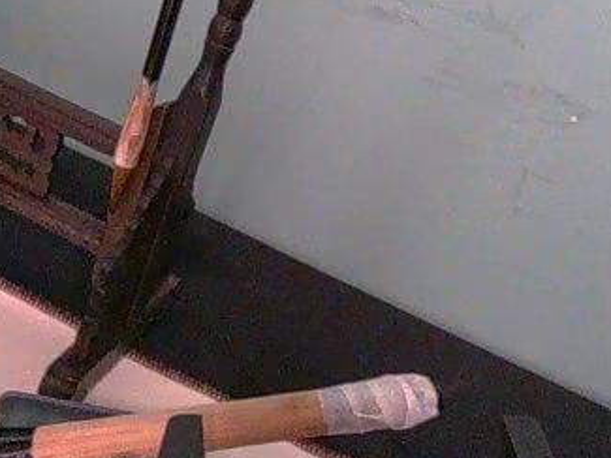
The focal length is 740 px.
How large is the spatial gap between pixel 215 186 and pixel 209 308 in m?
0.11

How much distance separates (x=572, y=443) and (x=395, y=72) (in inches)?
9.05

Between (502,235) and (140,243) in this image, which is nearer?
(140,243)

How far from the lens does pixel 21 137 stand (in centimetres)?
31.6

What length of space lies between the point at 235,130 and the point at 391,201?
108 millimetres

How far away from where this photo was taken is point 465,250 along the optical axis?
45.2 cm

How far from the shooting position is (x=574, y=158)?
0.41 metres

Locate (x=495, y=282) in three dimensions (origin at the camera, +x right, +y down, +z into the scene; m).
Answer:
(0.117, 0.033, 0.454)

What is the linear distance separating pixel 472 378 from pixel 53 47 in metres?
0.34

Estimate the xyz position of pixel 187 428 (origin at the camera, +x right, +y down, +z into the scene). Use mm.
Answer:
(-25, 42, 158)

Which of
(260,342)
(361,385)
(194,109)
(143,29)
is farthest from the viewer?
(143,29)

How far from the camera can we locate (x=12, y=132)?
12.46 inches

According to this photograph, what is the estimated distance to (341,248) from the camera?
0.48 m

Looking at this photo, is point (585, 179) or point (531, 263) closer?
point (585, 179)

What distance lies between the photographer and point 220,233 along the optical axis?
0.47 metres

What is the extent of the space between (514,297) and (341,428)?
270 millimetres

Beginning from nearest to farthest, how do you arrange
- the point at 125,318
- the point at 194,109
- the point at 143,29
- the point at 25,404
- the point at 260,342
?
the point at 25,404 → the point at 194,109 → the point at 125,318 → the point at 260,342 → the point at 143,29

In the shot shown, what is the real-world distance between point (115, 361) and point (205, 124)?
4.77 inches

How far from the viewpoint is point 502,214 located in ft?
1.43

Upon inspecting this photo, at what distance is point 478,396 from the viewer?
0.42m

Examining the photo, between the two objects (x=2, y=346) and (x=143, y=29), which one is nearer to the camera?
(x=2, y=346)

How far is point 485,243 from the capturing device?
0.45 meters

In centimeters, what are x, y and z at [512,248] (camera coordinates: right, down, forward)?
(12.4, 1.2, 44.3)
